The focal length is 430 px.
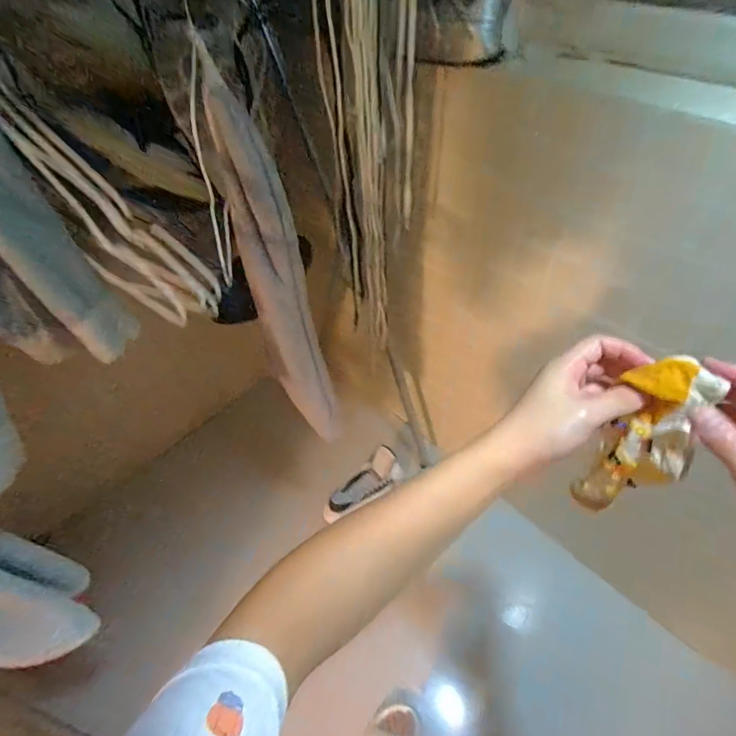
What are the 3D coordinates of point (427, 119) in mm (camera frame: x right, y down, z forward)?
(100, -415, 711)

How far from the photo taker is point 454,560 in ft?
3.945

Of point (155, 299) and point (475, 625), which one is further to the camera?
point (475, 625)

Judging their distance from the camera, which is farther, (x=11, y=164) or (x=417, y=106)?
(x=417, y=106)

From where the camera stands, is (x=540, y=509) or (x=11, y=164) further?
(x=540, y=509)

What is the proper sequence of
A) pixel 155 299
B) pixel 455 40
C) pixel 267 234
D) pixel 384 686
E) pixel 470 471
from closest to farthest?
pixel 470 471, pixel 155 299, pixel 267 234, pixel 455 40, pixel 384 686

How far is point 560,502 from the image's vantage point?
1141mm

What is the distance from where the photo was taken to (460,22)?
580mm

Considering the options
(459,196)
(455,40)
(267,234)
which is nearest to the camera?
(267,234)

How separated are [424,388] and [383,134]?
2.544ft

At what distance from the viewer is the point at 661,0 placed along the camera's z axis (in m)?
0.484

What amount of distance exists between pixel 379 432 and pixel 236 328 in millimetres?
781

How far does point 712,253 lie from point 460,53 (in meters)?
0.434

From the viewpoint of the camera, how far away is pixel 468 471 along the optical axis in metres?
0.313

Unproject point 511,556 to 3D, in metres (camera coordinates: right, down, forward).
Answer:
(0.388, 0.512, 1.154)

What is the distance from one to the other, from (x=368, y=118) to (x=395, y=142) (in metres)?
0.086

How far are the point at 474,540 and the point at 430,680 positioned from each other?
360mm

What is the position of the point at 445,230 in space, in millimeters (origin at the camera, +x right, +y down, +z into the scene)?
(158, -278, 865)

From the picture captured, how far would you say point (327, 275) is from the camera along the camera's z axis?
3.678 ft

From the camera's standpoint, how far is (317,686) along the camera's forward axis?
1.068m

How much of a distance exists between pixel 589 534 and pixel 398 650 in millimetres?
582

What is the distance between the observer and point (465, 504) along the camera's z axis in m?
0.316

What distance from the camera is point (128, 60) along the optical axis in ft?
1.926
